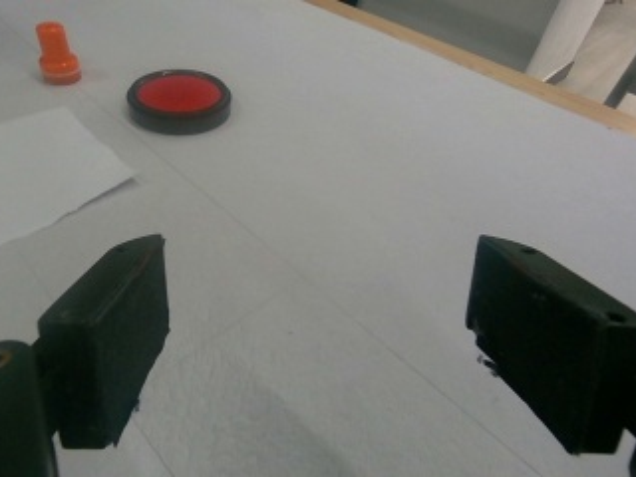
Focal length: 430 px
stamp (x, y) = [56, 52]
